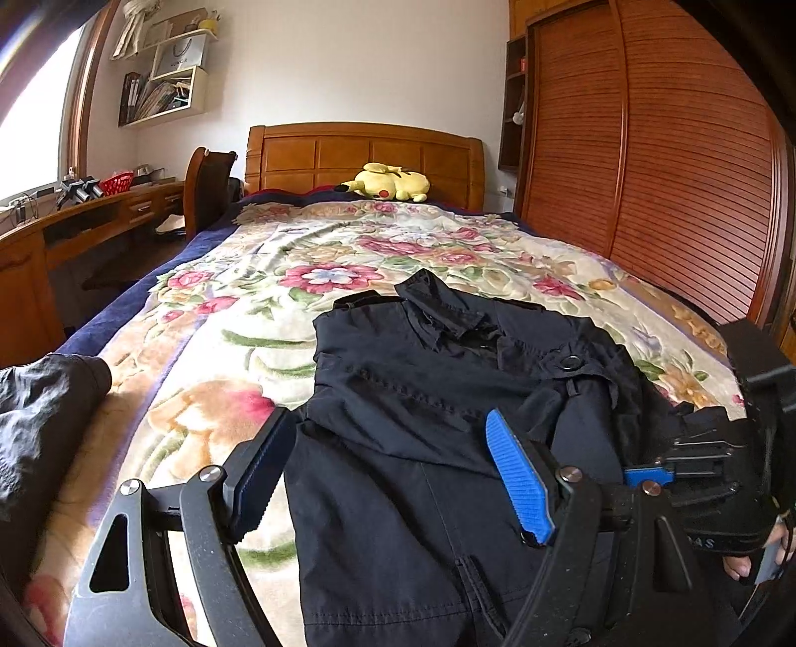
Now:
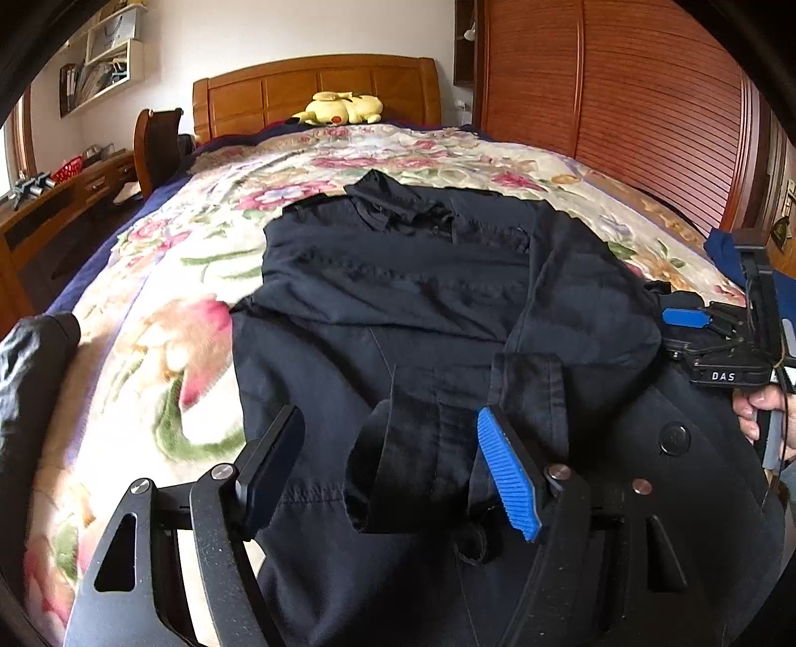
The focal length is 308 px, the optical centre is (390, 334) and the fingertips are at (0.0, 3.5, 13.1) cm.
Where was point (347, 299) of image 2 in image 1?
[402, 433]
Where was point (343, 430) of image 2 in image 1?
[396, 565]
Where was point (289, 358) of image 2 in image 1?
[343, 486]
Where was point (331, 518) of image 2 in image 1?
[383, 640]
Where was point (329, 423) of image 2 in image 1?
[383, 556]
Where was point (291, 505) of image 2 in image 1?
[347, 627]
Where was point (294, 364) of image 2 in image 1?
[348, 493]
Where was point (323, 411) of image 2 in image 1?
[377, 543]
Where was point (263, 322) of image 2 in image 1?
[318, 444]
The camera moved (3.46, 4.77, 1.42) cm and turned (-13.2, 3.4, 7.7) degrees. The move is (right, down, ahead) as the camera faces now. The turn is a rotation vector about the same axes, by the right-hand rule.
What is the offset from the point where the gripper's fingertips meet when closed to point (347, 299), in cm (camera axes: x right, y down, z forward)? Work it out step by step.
Match in image 1: (402, 433)
Lens distortion: small
Corrected for the turn = (402, 433) rotated by (13.2, -3.4, -7.7) degrees = (391, 358)
Parallax in y = 358 - 299 = 59 px
Pixels from centre = 358 - 334 = 24 px
Depth = (focal length · move down - pixels from centre · move ahead) / parallax = (308 · 4.77 - 24 · 1.42) / 59 = (1469.16 - 34.08) / 59 = 1435.08 / 59 = 24.3 cm
Right of the camera = (x - centre x) · depth / focal length = (347 - 390) · 24.3 / 308 = -3.4 cm
Down from the camera = (y - centre y) · depth / focal length = (299 - 334) · 24.3 / 308 = -2.8 cm
From the fingertips = (right, down, depth) - fingertips = (-3.4, -2.8, 24.3) - (0.0, 3.5, 13.1) = (-3.4, -6.3, 11.2) cm
Would closing now pinch that exact spot? no
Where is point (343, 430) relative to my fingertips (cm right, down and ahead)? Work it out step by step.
Match in image 1: (396, 565)
Lens distortion: too large to triangulate
Depth ≈ 15.5 cm
Right of the camera ≈ -2.5 cm
Down from the camera ≈ 5.1 cm
From the fingertips = (right, down, depth) - fingertips = (-2.5, 5.1, 15.5) - (0.0, 3.5, 13.1) = (-2.5, 1.6, 2.4) cm
Would closing now pinch that exact spot? no
